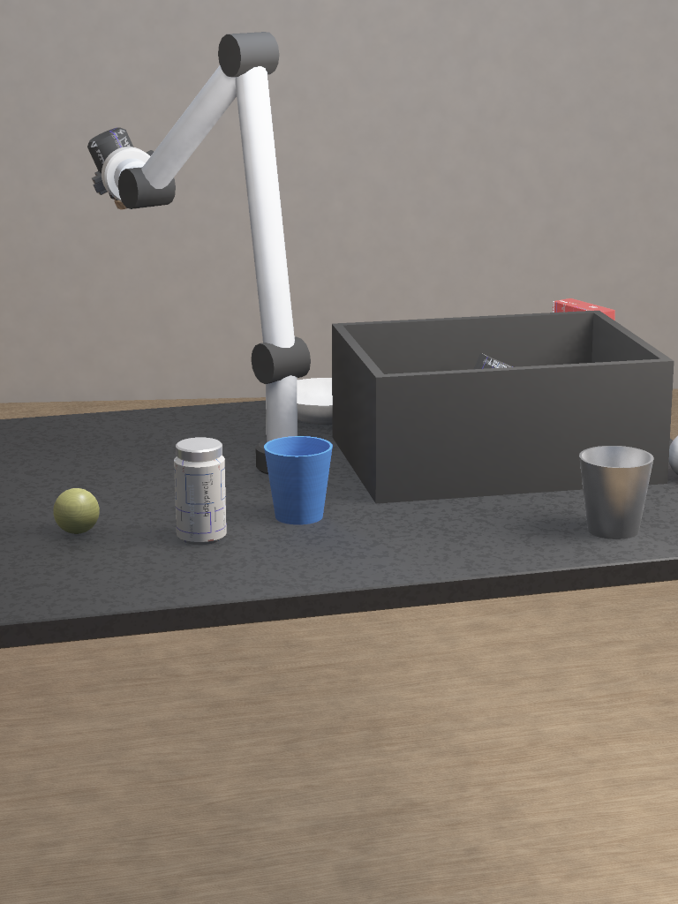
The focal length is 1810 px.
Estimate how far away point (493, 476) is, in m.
2.372
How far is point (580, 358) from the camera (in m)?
2.656
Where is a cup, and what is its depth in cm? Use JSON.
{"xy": [614, 489], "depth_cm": 219.1}
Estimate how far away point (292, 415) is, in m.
2.456
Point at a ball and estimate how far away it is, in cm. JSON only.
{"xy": [76, 510], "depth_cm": 221.5}
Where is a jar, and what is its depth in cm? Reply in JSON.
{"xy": [199, 491], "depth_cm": 218.1}
